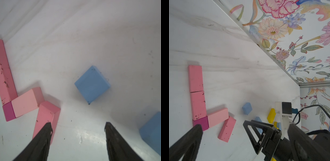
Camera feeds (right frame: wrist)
the pale pink brick at [218, 118] L/R of the gripper ... left
the pale pink brick at [218, 118] approach depth from the gripper tips ... 111 millimeters
